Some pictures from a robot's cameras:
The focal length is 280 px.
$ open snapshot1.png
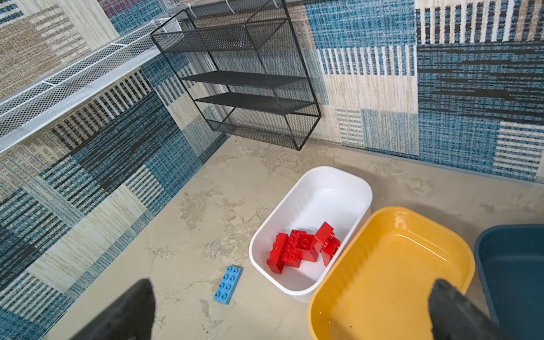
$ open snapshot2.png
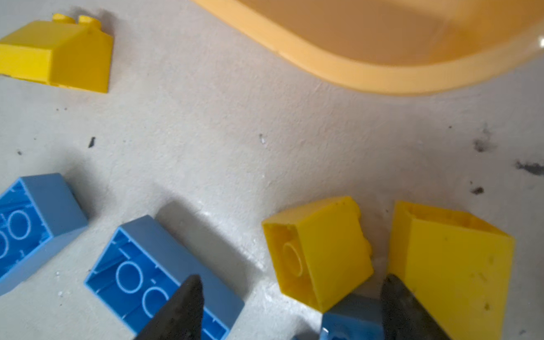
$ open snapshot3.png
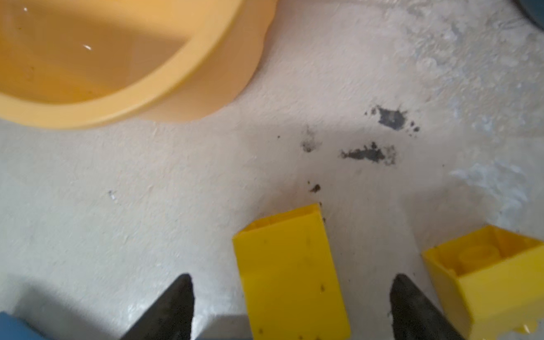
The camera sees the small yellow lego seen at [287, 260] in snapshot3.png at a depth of 9.7 cm.
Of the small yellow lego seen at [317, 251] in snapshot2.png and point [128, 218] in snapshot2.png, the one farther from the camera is point [128, 218] in snapshot2.png.
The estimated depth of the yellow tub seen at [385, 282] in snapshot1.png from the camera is 47.1 cm.
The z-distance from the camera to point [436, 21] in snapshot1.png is 41.9 cm.
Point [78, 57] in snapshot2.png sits 13.2 cm from the camera.
